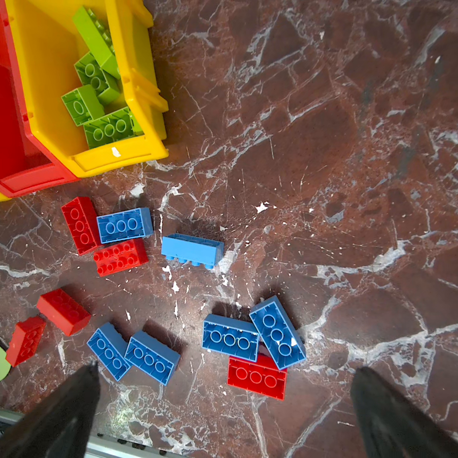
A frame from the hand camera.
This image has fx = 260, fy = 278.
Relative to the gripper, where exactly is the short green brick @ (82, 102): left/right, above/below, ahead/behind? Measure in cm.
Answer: Estimate: 14.9 centimeters to the left, 7.8 centimeters up and 25.4 centimeters forward.
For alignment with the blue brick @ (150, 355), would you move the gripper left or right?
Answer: Left.
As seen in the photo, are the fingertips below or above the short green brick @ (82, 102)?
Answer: The fingertips appear below the short green brick @ (82, 102) in the photo.
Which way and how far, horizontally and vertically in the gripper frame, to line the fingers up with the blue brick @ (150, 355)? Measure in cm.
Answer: To line the gripper up with the blue brick @ (150, 355) in its own frame, it should move 8.4 centimeters to the left and 18.6 centimeters down.
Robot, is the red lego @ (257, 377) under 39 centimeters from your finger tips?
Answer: Yes
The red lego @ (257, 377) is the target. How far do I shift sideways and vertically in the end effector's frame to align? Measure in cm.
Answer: To center the red lego @ (257, 377) on the tool axis, the gripper moves 4.3 centimeters to the right and 17.7 centimeters down.
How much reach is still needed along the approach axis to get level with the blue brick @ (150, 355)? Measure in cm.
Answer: That'd be 16.0 centimeters.
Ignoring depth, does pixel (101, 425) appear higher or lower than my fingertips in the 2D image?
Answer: Pixel (101, 425) is lower in the 2D image.
